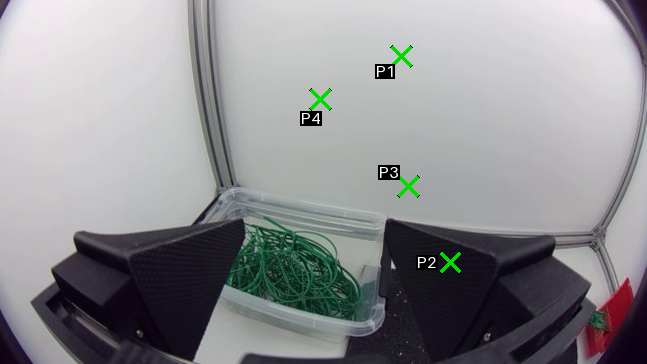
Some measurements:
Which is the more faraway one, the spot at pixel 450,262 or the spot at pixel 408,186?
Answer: the spot at pixel 408,186
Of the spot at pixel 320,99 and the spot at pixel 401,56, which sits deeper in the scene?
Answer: the spot at pixel 320,99
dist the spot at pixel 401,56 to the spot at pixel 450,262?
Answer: 37.3cm
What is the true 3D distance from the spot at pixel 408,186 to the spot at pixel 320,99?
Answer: 26.1cm
